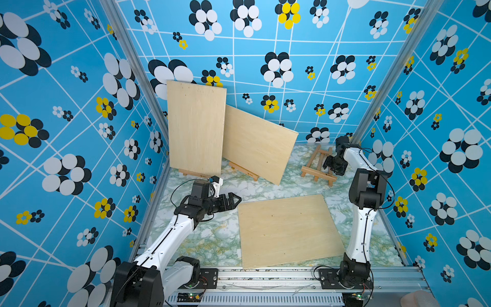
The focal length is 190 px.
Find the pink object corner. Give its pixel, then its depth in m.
(415, 298), 0.647 m
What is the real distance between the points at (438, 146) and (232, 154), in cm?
86.8
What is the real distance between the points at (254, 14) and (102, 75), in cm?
62.3
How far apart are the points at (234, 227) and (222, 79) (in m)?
0.728
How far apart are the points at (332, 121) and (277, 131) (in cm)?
46.8
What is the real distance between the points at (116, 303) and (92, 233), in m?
0.365
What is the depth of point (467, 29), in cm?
60.1
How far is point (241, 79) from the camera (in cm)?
94.4
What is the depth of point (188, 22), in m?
0.766
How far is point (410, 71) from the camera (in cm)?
81.9
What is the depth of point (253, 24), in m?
0.771
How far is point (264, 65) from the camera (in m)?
0.896
